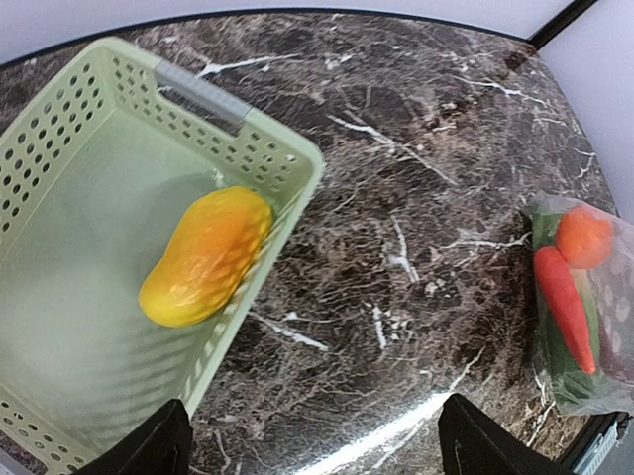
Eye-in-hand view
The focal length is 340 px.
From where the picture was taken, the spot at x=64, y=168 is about 242mm away.
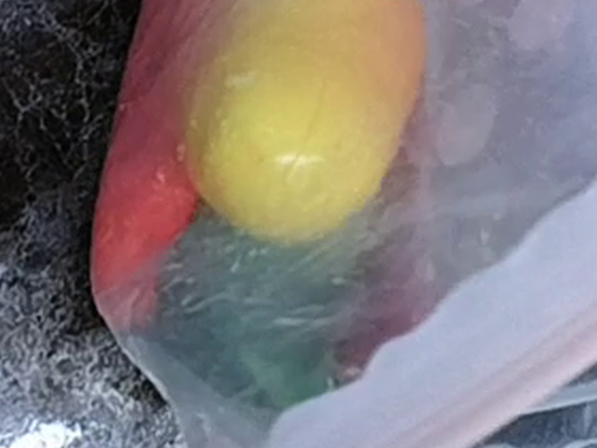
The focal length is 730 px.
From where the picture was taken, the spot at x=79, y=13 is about 238mm away.
